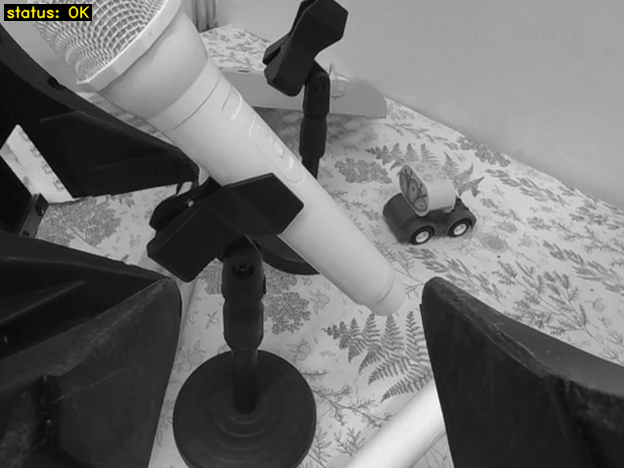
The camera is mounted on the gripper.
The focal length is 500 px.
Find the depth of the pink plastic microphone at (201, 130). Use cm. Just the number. 19.7
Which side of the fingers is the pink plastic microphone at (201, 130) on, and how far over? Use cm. left: 3.9
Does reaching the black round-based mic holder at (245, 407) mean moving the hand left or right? left
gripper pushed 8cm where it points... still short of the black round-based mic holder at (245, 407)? no
